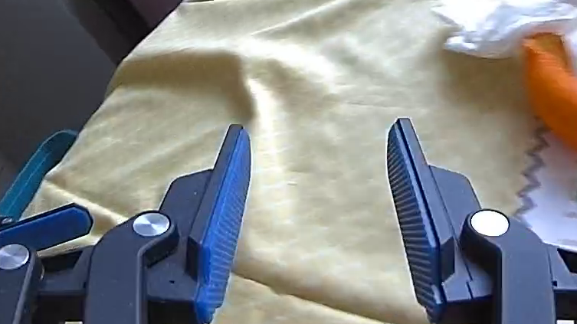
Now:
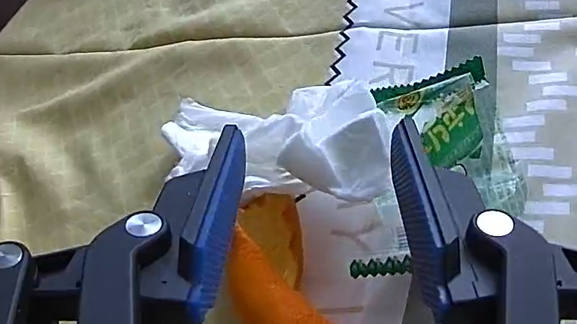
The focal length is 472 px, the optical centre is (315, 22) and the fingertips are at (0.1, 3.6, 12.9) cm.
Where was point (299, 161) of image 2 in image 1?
out of view
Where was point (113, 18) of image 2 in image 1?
out of view
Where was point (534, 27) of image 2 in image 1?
out of view
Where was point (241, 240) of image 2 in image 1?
[538, 54]
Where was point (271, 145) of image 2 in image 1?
[538, 3]
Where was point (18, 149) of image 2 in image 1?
[267, 56]
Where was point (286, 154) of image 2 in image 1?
out of view
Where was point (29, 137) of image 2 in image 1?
[275, 47]
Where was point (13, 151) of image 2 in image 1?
[262, 57]
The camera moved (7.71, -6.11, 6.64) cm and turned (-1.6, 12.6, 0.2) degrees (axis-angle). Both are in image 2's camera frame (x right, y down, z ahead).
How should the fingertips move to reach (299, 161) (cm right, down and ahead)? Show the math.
Match in image 1: out of view, so can't triangulate
Depth by eye ≈ 13.7 cm
Right of the camera = (x - centre x) × depth / focal length = (299 - 315) × 13.7 / 472 = -0.5 cm
Down from the camera = (y - centre y) × depth / focal length = (161 - 22) × 13.7 / 472 = 4.0 cm
From the fingertips = (right, down, depth) - fingertips = (-0.5, 4.0, 13.7) - (0.1, 3.6, 12.9) = (-0.6, 0.4, 0.8) cm
Would closing now pinch that exact spot? maybe
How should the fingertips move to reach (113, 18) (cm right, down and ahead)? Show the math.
Match in image 1: out of view, so can't triangulate
Depth by eye ≈ 32.4 cm
Right of the camera ≈ -14.9 cm
Down from the camera ≈ -0.3 cm
From the fingertips = (right, down, depth) - fingertips = (-14.9, -0.3, 32.4) - (0.1, 3.6, 12.9) = (-15.0, -3.9, 19.5) cm
Would closing now pinch that exact spot? no
